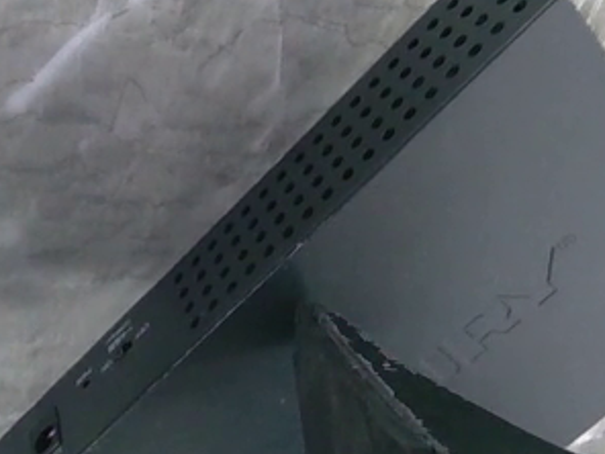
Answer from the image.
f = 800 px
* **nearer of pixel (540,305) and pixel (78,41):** pixel (78,41)
